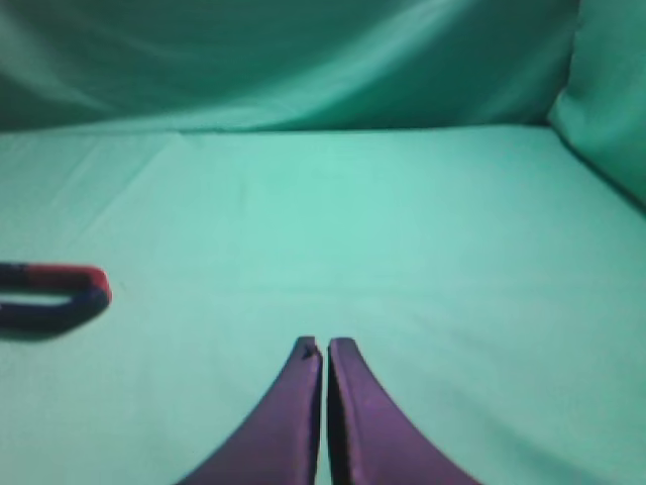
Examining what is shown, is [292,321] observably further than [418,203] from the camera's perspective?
No

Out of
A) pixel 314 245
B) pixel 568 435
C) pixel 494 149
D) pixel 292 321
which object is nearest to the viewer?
pixel 568 435

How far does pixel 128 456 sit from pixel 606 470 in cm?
25.4

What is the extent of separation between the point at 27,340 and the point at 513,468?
0.327 meters

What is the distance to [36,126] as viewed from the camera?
71.1 centimetres

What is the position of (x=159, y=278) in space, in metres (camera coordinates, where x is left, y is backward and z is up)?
(0.138, -0.415, -0.045)

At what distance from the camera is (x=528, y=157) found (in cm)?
57.7

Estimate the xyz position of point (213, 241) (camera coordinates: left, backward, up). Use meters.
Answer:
(0.104, -0.459, -0.017)

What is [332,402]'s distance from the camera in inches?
3.53

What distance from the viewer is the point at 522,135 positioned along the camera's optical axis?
2.068 ft

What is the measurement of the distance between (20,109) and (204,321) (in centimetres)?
52.3

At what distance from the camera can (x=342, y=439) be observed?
2.97 inches

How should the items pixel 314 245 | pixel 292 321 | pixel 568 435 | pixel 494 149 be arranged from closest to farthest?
pixel 568 435 → pixel 292 321 → pixel 314 245 → pixel 494 149

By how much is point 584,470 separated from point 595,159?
37.2cm

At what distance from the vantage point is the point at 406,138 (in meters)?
0.644

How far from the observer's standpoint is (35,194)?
1.831 ft

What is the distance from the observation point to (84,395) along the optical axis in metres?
0.310

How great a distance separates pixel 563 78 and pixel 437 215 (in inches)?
11.16

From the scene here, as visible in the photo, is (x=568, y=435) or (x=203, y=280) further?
(x=203, y=280)

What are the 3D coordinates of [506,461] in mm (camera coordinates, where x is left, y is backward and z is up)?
(-97, -267, -126)

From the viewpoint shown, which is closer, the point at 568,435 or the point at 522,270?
the point at 568,435

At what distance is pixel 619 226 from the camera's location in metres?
0.449

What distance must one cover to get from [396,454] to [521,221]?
1.423ft
